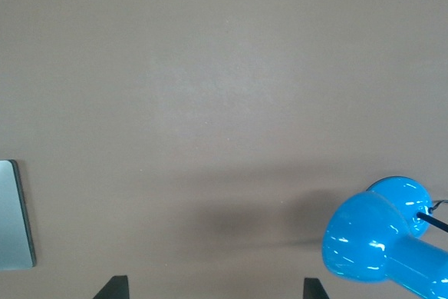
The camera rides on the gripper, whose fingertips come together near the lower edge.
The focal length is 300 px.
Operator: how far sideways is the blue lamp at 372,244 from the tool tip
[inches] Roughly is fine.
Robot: Right: 6 in
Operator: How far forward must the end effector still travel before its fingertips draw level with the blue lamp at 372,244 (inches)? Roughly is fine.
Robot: 6 in
